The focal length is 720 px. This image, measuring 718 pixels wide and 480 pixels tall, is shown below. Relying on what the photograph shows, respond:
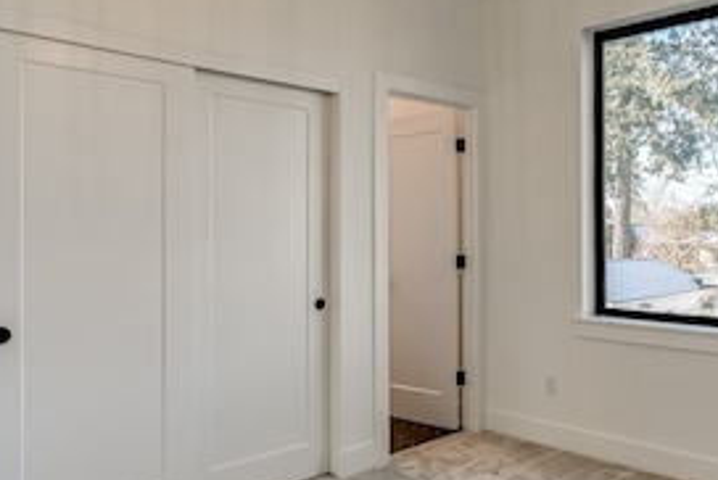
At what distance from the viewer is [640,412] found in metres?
3.73

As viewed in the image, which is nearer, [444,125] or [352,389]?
[352,389]

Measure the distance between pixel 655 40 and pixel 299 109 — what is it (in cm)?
201

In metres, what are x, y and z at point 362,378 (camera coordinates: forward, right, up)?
(3.97, 0.05, -0.76)

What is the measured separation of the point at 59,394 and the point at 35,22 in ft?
4.73

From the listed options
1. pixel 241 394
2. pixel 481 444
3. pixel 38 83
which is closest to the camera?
pixel 38 83

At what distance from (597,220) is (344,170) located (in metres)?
1.52

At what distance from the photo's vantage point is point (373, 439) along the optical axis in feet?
13.0

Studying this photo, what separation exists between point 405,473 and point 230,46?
2.33m

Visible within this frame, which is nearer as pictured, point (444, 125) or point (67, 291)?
point (67, 291)

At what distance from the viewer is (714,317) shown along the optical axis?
3.51 metres

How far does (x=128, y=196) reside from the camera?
127 inches

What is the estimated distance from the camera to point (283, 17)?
366 centimetres

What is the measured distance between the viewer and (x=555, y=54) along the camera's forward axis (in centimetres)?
419

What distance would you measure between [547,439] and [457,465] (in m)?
0.65

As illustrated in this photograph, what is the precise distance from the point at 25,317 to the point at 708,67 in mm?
3396

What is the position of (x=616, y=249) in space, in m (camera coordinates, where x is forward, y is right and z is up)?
(4.04, 1.53, -0.06)

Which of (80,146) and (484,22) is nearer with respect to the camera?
(80,146)

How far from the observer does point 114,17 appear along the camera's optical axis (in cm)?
317

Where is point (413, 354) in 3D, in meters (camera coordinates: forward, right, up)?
(4.93, 0.41, -0.80)

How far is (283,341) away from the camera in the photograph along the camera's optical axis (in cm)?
378

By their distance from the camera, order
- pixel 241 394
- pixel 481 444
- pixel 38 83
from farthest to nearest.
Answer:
pixel 481 444, pixel 241 394, pixel 38 83

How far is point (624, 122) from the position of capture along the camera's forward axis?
13.1 ft
